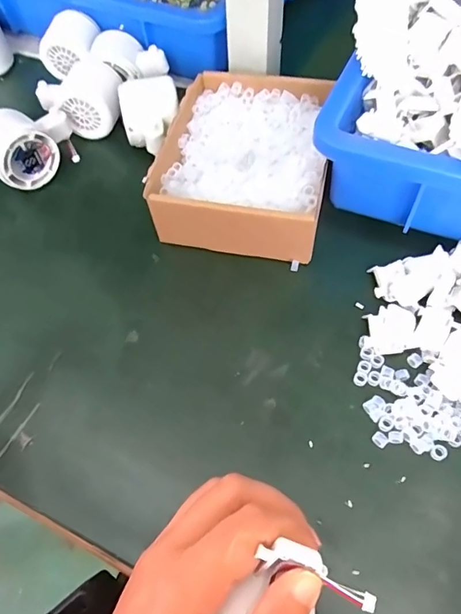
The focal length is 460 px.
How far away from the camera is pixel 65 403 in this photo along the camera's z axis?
319mm

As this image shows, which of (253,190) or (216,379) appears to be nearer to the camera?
(216,379)

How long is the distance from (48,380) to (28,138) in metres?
0.218

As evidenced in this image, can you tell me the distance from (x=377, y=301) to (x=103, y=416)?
0.704 feet

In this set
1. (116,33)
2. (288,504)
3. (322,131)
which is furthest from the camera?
(116,33)

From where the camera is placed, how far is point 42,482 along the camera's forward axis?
0.943 feet

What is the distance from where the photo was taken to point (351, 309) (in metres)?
0.348

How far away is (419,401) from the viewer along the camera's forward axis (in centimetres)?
29.8

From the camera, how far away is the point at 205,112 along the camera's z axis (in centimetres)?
42.2

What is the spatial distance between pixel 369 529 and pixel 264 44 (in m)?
0.396

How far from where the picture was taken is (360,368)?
12.58 inches

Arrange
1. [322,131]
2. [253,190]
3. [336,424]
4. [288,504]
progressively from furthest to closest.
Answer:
[253,190] > [322,131] > [336,424] > [288,504]

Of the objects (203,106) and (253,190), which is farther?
(203,106)

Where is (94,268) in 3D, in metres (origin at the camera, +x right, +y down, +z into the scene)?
(-0.115, -0.033, 0.387)

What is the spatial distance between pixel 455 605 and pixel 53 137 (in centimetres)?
46.6

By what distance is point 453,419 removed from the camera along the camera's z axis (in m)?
0.291

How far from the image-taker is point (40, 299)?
37.2cm

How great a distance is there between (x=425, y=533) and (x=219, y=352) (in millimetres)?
172

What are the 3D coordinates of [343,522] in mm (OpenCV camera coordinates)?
(67, 127, 272)

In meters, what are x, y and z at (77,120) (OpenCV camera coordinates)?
(-0.149, -0.183, 0.449)

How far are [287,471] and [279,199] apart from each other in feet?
0.654

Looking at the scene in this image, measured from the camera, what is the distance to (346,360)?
0.325 metres

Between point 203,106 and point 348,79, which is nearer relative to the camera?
point 348,79
